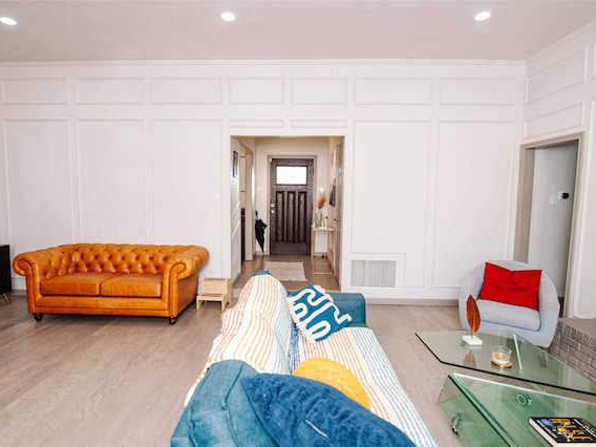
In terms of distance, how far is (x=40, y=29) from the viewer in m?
3.57

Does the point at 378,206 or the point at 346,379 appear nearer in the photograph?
the point at 346,379

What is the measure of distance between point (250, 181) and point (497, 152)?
4349 mm

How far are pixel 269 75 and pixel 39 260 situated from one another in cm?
331

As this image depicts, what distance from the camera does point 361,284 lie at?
447 centimetres

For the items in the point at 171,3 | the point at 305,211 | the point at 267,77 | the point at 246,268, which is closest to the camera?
the point at 171,3

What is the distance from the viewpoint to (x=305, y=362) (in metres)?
1.40

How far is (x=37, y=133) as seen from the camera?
4532mm

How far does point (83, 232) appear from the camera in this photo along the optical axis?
15.0 ft

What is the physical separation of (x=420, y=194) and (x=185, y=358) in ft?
10.6

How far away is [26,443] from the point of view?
195cm

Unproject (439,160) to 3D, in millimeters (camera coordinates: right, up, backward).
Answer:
(1769, 794, -4286)

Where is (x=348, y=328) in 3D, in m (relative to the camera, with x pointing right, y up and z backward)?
(0.37, -0.76, -2.49)

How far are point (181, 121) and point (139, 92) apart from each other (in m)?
0.63

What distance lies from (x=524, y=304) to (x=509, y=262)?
567 mm

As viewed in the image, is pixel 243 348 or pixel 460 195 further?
pixel 460 195

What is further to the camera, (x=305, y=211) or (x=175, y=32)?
(x=305, y=211)

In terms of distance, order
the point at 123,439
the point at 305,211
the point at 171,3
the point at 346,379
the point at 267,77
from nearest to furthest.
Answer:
the point at 346,379
the point at 123,439
the point at 171,3
the point at 267,77
the point at 305,211

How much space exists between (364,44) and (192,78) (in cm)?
213

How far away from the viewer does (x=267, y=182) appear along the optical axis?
749cm

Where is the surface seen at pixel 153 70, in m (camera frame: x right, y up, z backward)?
(-1.80, 1.91, -4.36)

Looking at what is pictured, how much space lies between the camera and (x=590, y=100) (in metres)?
3.17

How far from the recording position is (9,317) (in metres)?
3.89
